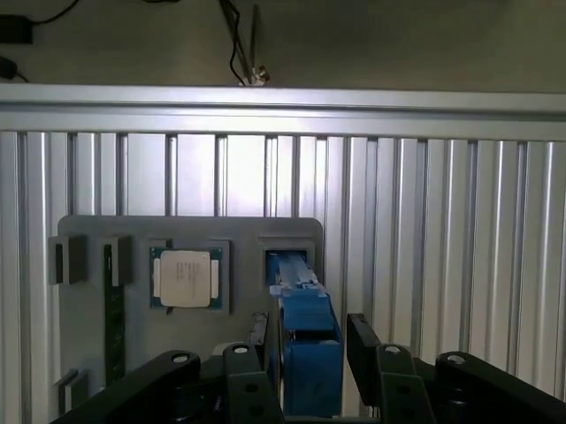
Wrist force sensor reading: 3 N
<question>Checking: how far is point (487, 29) from my camera right now?</question>
<answer>107.7 centimeters</answer>
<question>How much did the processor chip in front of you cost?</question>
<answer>I can't tell its price from this photo.</answer>
<question>How far off is the chip at (187, 278) from whoever took this picture?</question>
<answer>25.4 centimeters</answer>
<question>Quick one: depth of point (127, 37)?</question>
<answer>106.6 centimeters</answer>
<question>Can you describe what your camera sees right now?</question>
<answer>I see a grey panel with a processor chip and a green circuit board set into it, resting on a ribbed metal surface. Black gripper fingers reach in from the bottom, with a blue object between them. Some dark cables are visible at the top of the view.</answer>
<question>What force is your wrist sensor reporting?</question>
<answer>It reads 3 N.</answer>
<question>For this image, determine the depth of point (362, 208).</question>
<answer>27.6 centimeters</answer>
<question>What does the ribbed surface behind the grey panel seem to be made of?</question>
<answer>It seems to be made of metal, probably aluminium.</answer>
